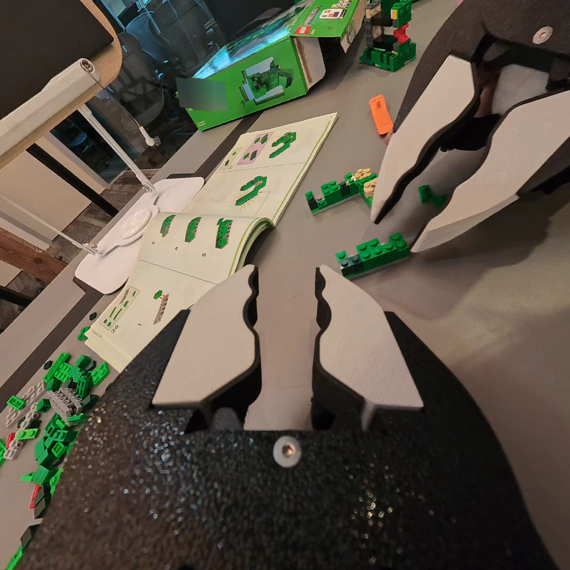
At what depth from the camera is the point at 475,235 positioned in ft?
0.536

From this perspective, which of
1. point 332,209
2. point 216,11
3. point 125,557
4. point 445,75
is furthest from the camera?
point 216,11

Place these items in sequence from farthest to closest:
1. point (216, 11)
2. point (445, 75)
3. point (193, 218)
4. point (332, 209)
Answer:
point (216, 11) > point (193, 218) > point (332, 209) > point (445, 75)

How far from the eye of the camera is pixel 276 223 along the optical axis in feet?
0.831

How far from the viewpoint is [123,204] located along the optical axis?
8.326 feet

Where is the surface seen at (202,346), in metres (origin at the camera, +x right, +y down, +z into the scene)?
(-0.027, 0.020, 0.079)

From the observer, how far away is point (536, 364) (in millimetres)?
118

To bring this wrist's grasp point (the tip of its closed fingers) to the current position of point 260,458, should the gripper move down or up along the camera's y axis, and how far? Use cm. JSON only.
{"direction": "down", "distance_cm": 4.4}

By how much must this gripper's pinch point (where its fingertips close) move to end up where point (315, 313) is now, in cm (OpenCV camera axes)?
(2.3, 3.0, 3.7)

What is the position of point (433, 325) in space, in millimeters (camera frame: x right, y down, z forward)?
(90, 25, 145)

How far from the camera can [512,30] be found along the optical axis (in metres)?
0.109

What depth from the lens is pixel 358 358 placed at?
7.5 centimetres

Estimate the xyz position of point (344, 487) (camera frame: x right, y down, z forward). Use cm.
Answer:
(1.1, 3.8, 4.5)

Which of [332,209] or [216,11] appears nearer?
[332,209]

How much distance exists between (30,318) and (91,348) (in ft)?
0.689

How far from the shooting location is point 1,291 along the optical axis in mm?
1326

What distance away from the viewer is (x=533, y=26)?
0.105 m

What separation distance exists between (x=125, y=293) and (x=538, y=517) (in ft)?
1.216

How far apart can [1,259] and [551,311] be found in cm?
261.0

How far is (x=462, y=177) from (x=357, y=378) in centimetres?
20.8

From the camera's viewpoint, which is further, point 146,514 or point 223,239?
point 223,239

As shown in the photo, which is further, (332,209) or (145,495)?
(332,209)

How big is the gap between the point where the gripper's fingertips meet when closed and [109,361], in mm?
222

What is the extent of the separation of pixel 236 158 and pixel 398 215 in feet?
0.935

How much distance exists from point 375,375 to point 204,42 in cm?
408.5

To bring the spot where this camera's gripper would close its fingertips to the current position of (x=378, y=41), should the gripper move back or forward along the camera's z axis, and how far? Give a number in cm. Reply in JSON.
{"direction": "forward", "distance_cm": 19.4}

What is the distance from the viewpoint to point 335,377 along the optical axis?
0.069 metres
